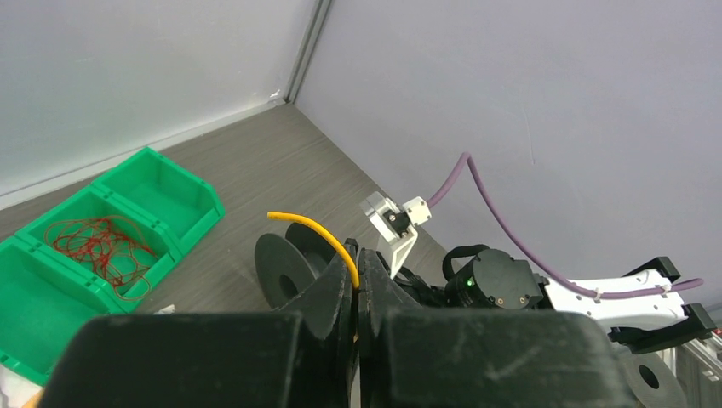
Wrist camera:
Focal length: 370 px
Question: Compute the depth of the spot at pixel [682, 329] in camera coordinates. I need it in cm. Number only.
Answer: 42.7

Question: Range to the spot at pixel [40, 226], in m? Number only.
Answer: 0.530

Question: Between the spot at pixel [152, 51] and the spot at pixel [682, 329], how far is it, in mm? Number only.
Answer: 869

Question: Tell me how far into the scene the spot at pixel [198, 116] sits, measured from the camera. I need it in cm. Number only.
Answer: 84.2

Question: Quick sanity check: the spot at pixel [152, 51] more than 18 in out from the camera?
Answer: Yes.

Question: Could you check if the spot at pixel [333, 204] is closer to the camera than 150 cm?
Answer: Yes.

